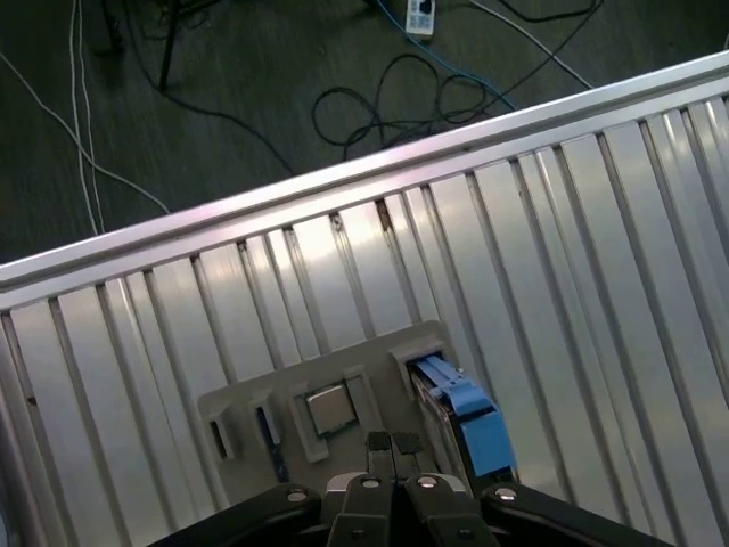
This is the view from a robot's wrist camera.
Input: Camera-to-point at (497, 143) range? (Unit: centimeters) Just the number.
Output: 38.9
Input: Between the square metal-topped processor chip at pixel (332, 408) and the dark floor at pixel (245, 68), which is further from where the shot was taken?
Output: dark floor
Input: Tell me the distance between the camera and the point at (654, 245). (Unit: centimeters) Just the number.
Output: 38.6
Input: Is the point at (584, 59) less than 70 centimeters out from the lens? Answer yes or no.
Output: no
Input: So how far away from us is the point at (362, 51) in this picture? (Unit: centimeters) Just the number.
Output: 123.3
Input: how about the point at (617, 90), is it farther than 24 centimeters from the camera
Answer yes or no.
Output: yes
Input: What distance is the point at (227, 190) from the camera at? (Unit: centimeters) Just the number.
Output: 120.7
